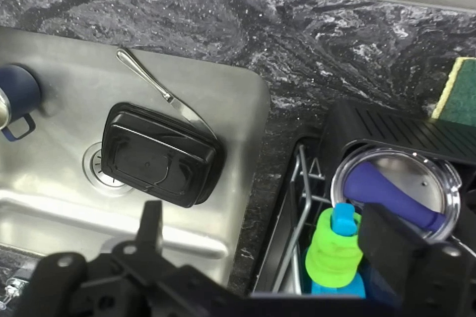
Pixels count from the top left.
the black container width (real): 15 cm
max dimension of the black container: 22 cm
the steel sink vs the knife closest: the knife
